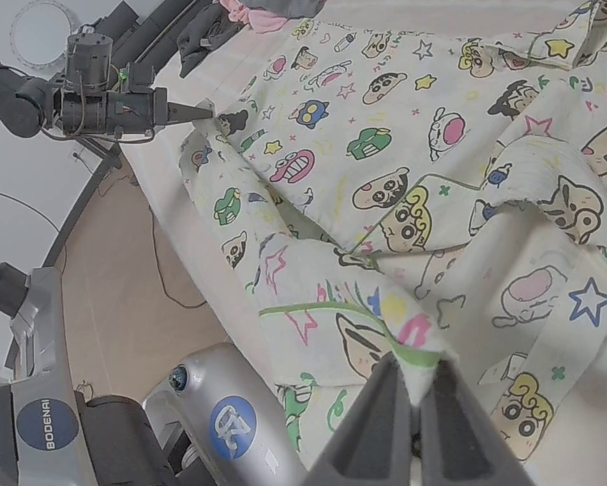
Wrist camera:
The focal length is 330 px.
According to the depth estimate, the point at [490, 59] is 22.6 cm from the camera.
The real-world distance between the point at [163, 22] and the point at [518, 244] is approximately 273.2 cm.
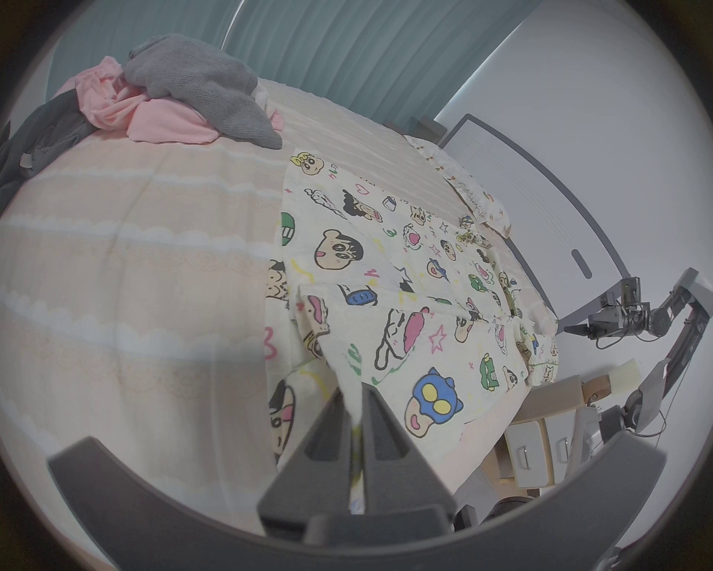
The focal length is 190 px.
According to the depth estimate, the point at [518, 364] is 22.2 cm from the camera.
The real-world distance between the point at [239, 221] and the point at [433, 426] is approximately 21.6 cm.
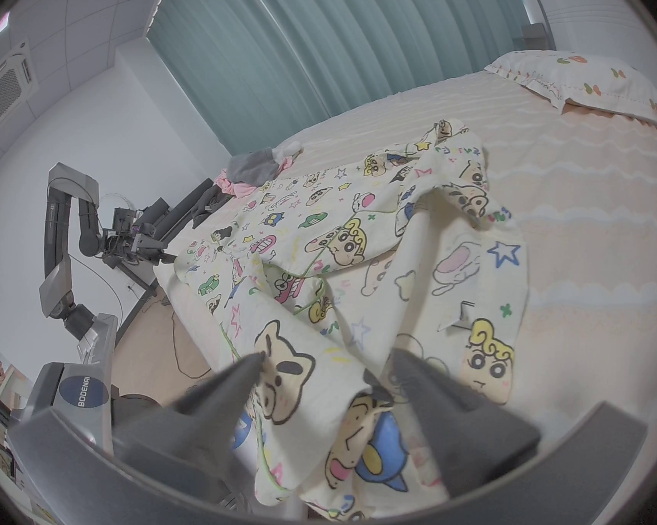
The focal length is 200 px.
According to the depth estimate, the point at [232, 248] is 31.9 cm from the camera.
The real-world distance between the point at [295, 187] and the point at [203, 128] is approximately 272.0 cm.
